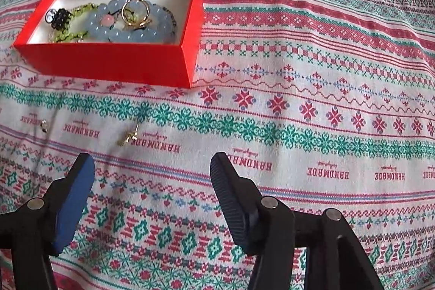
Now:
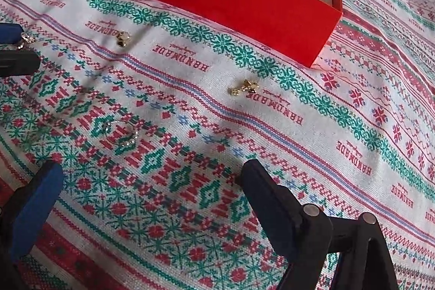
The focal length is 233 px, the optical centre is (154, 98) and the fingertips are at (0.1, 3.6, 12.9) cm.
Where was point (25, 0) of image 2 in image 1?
out of view
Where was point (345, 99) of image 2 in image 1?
[228, 107]
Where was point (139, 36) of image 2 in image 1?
[53, 120]
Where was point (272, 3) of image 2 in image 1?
[129, 59]
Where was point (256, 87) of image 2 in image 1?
[136, 134]
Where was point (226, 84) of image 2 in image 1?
[115, 139]
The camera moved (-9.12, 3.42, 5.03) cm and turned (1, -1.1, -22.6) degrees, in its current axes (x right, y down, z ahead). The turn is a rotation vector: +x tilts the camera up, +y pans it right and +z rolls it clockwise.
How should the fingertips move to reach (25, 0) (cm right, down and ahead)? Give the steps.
Same point in image 1: out of view, so can't triangulate
Depth by eye ≈ 21.1 cm
Right of the camera ≈ -14.2 cm
Down from the camera ≈ -10.7 cm
From the fingertips = (right, down, depth) − fingertips = (-14.2, -10.7, 21.1) − (0.1, 3.6, 12.9) = (-14.3, -14.3, 8.2) cm
Between the fingers? no
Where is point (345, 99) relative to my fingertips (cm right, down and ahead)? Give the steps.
Same point in image 1: (228, 107)
Lens distortion: too large to triangulate
Depth by eye ≈ 13.7 cm
Right of the camera ≈ 14.9 cm
Down from the camera ≈ 0.1 cm
From the fingertips = (right, down, depth) − fingertips = (14.9, 0.1, 13.7) − (0.1, 3.6, 12.9) = (14.8, -3.5, 0.8) cm
Between the fingers? no
